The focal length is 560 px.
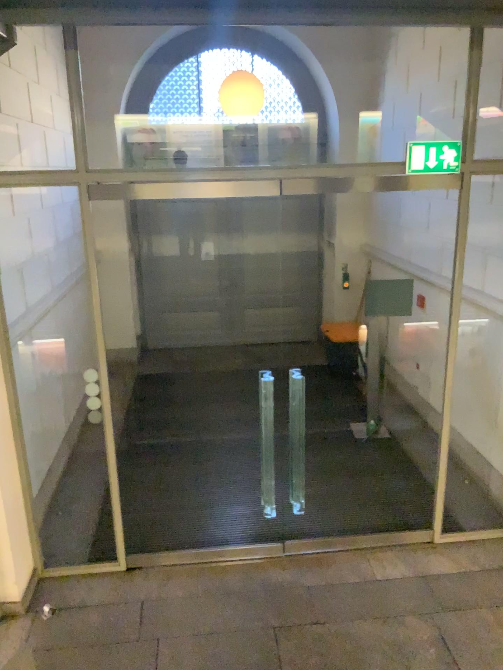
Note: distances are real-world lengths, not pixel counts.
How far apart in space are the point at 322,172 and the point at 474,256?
143cm

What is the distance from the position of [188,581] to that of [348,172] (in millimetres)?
3169

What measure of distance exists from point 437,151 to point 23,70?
135 inches

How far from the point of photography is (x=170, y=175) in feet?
12.2

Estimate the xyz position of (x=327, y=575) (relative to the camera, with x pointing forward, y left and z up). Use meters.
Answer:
(4.21, -0.58, -1.86)

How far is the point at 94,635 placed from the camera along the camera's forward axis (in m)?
3.69

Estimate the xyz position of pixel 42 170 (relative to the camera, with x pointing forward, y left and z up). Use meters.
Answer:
(3.67, 1.36, 1.03)

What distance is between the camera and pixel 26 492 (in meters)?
4.02

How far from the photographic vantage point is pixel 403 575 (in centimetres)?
419

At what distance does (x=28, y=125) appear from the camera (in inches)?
189

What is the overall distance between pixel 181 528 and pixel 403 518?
6.26ft

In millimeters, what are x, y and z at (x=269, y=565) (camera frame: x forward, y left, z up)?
(4332, -150, -1833)

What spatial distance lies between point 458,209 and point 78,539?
12.7 feet

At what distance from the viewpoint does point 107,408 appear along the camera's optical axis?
395 centimetres

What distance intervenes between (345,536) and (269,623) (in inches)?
44.0

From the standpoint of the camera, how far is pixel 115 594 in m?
4.05

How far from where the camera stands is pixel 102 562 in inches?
171

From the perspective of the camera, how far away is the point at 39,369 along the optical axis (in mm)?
4949
